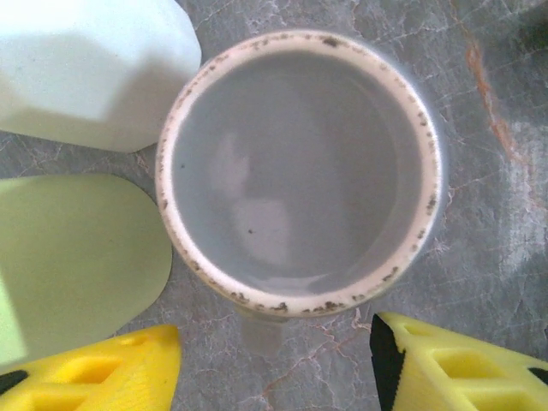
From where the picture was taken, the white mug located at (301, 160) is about 6.6 cm away.
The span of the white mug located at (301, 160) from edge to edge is 5.1 cm.
